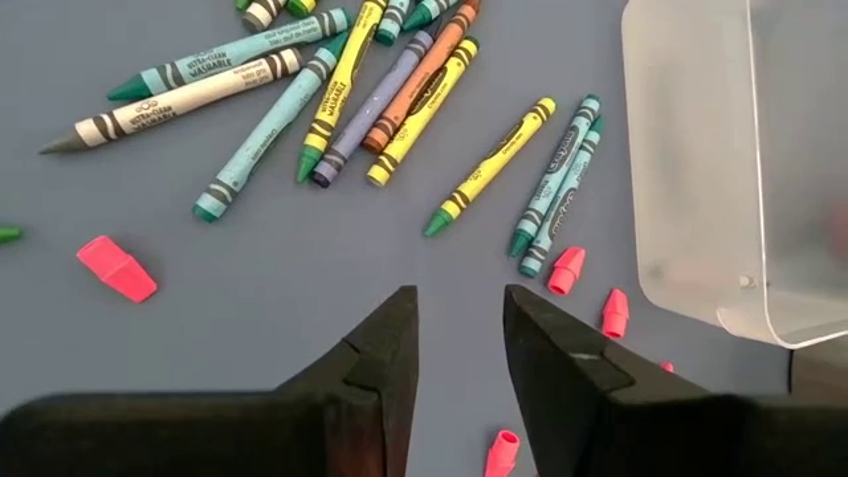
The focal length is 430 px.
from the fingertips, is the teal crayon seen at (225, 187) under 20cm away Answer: Yes.
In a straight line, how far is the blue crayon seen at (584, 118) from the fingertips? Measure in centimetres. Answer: 14.6
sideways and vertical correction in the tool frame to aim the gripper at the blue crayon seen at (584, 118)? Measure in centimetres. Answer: 6.8 to the right, 3.5 up
